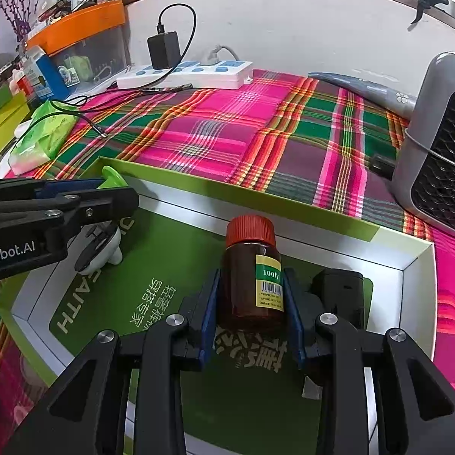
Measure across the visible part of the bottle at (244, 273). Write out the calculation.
Actual size ≈ 2.7 cm
Endpoints: (220, 273), (281, 273)
Size in pixels = 281 − 220 = 61 px
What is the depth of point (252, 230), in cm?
11.4
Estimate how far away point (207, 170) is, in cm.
18.9
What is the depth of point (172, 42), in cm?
29.5
